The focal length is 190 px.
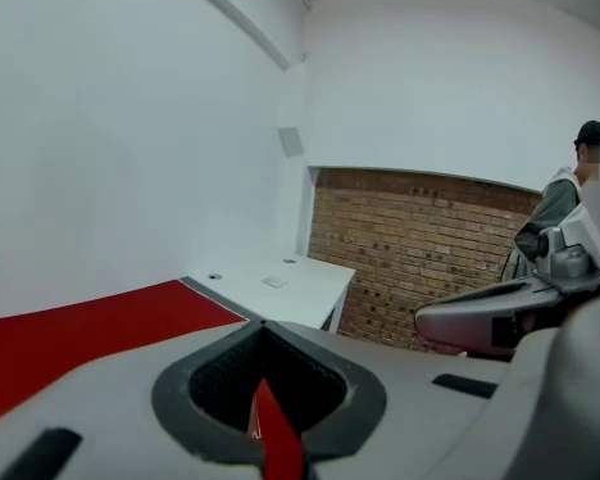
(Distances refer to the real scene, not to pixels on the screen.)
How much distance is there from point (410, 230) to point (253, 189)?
112.3 centimetres

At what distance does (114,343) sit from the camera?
32.2 centimetres

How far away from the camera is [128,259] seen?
0.53m

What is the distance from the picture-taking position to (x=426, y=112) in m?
1.06

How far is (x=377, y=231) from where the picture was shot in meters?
1.44

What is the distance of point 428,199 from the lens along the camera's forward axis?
1269 millimetres

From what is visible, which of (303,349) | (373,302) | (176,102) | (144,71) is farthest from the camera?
(373,302)

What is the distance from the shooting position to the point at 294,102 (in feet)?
3.84

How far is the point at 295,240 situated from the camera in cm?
147.1

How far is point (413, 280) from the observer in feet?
4.47

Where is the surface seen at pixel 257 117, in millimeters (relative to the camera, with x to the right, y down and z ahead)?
(-236, -742, 1019)

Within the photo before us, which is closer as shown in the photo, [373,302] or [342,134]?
[342,134]

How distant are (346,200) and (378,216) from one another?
0.27 meters

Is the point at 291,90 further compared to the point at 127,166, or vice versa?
the point at 291,90

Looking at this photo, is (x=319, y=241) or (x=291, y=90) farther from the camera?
(x=319, y=241)

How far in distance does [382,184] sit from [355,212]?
0.29 meters

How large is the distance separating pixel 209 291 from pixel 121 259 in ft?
1.19

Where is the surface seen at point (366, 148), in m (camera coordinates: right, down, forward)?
(0.467, -0.613, 1.243)

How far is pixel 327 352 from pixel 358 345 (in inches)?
0.52

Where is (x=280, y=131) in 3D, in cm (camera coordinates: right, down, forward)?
(-11.9, -76.7, 124.9)

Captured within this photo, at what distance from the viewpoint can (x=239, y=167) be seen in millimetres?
973

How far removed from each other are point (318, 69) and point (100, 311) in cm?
199.5

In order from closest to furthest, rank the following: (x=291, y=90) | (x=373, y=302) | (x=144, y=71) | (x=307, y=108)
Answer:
(x=144, y=71)
(x=291, y=90)
(x=307, y=108)
(x=373, y=302)
